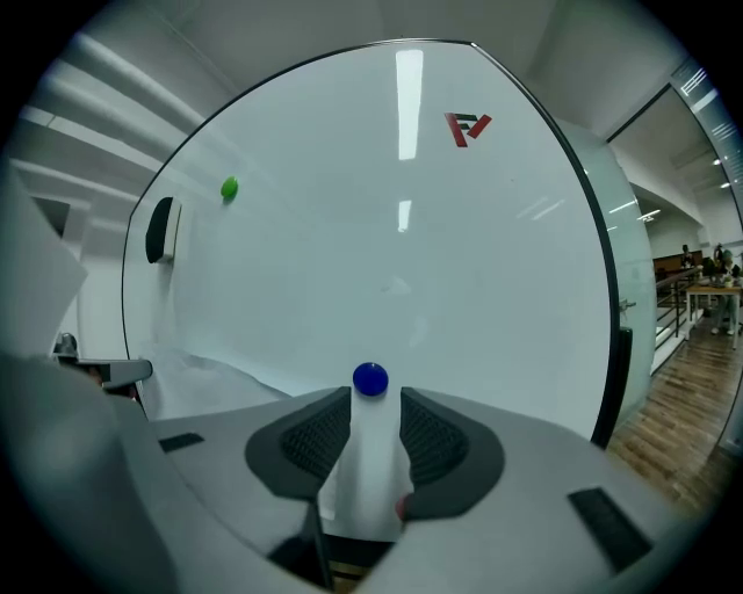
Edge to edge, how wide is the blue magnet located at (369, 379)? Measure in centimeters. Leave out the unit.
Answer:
2.9
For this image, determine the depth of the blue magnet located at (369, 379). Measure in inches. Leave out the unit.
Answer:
5.4
